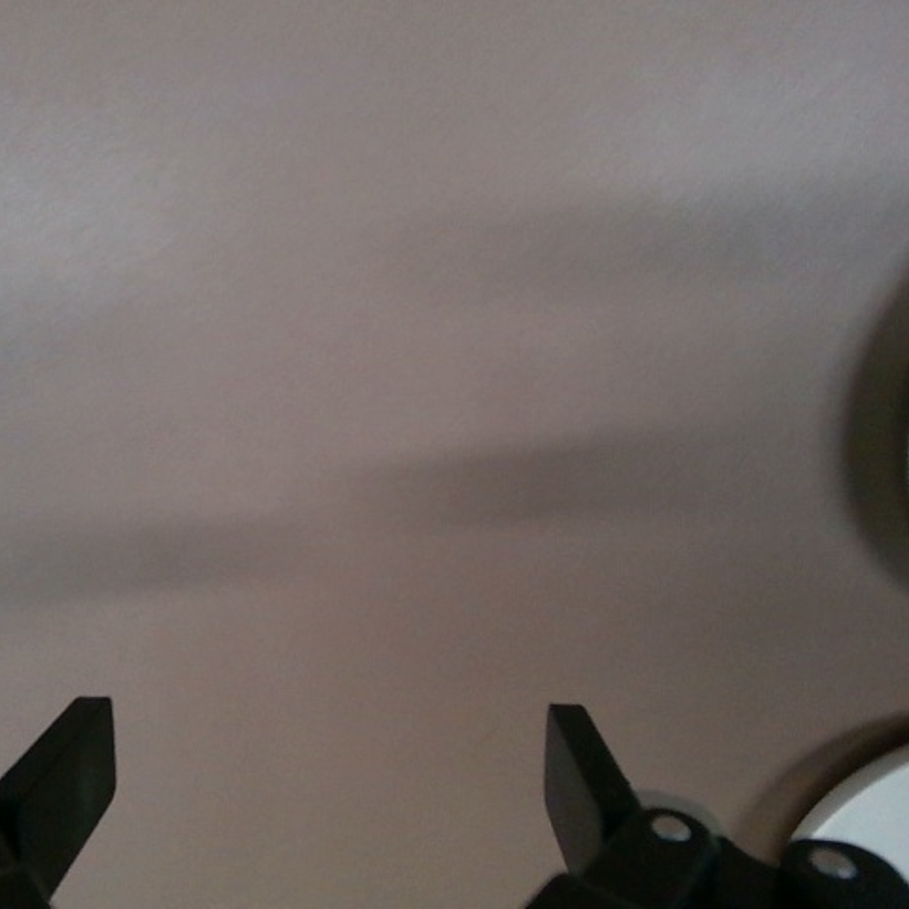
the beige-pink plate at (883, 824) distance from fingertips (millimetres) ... 329
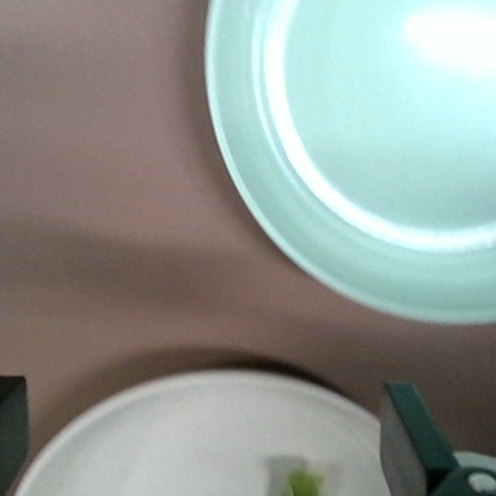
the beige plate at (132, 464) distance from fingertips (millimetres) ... 131
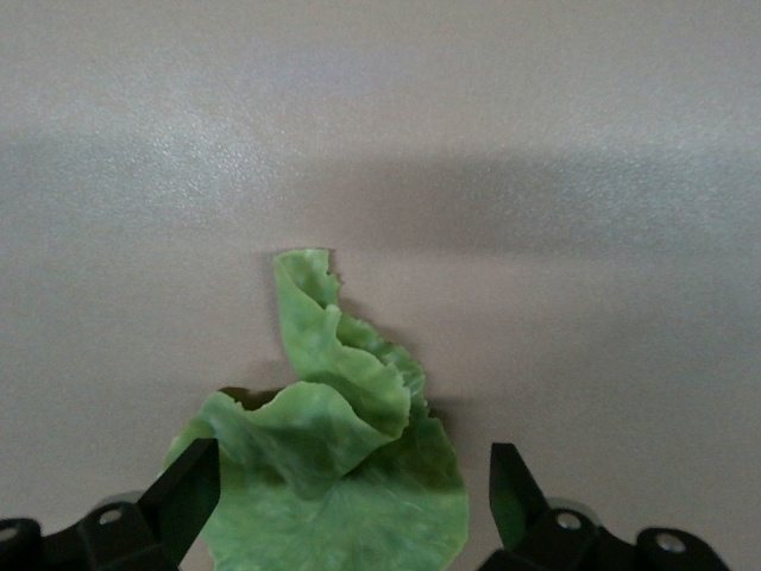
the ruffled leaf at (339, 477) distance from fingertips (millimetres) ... 8
